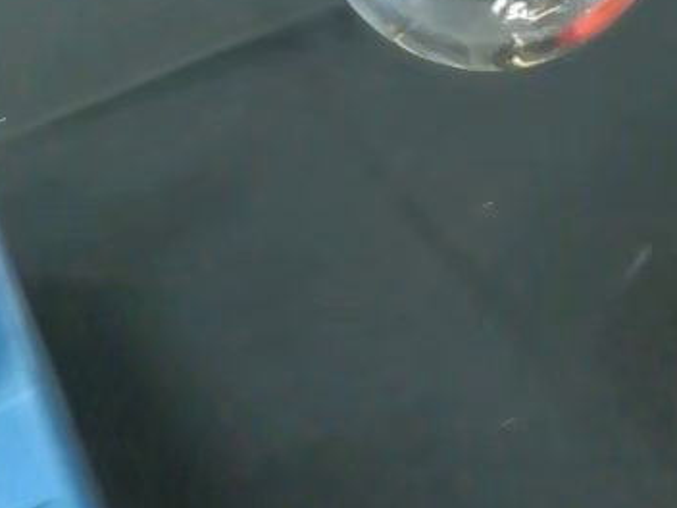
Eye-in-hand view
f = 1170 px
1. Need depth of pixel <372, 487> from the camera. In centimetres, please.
About 30.0 cm from the camera.
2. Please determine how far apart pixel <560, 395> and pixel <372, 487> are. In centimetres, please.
The distance is about 5.6 cm.
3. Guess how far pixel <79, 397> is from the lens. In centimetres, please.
That's 34.7 cm.
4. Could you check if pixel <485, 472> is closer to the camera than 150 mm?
no
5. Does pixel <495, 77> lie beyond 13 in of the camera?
yes
